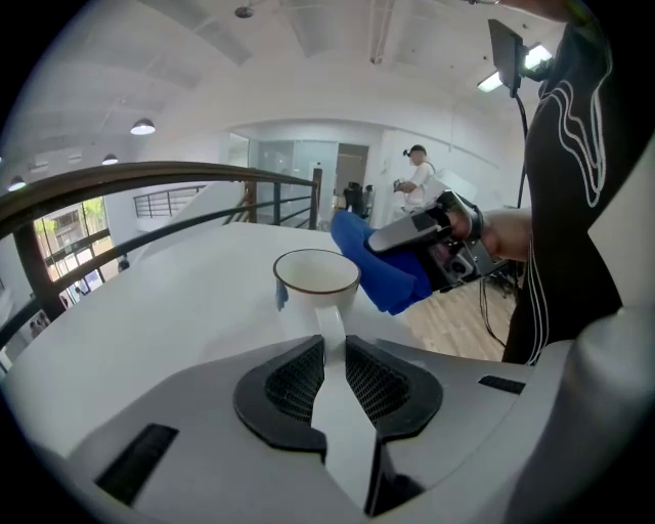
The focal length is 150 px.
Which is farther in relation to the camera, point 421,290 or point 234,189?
point 234,189

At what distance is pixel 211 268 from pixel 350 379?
33.9 cm

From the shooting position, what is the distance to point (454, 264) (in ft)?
0.549

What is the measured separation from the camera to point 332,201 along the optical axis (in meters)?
4.513

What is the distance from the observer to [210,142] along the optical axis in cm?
256.0

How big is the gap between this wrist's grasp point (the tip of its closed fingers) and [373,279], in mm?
71

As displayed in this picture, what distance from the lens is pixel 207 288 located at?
23.2 centimetres

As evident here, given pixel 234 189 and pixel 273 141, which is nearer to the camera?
pixel 234 189

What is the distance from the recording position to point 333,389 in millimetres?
127

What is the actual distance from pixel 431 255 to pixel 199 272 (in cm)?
42.1

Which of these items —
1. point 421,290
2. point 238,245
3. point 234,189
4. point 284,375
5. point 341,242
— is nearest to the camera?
point 284,375

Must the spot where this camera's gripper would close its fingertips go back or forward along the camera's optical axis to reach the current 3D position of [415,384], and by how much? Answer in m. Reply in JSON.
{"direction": "back", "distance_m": 0.060}

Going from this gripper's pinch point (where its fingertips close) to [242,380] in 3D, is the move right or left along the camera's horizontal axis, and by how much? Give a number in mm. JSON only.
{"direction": "left", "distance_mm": 47}

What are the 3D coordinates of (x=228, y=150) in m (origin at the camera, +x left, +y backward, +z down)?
(2.600, -3.014, -2.771)

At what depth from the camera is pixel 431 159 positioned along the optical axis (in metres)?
2.229

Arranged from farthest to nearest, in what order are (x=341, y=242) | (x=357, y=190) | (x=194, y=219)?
1. (x=357, y=190)
2. (x=194, y=219)
3. (x=341, y=242)

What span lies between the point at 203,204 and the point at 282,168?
3082 millimetres

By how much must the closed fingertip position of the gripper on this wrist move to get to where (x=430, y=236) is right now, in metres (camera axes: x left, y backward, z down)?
(-0.104, -0.047, -0.080)

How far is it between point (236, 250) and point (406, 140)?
10.444ft

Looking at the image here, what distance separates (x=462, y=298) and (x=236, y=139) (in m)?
5.998

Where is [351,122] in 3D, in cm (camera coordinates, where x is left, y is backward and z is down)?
(-34.9, -216.5, -241.1)

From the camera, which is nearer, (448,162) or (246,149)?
(448,162)

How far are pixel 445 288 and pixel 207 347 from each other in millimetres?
323

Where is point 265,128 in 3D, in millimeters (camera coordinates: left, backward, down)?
(1675, -3057, -3355)

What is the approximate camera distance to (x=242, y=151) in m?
3.644

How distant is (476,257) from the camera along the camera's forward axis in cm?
14.4

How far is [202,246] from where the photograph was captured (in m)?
0.371
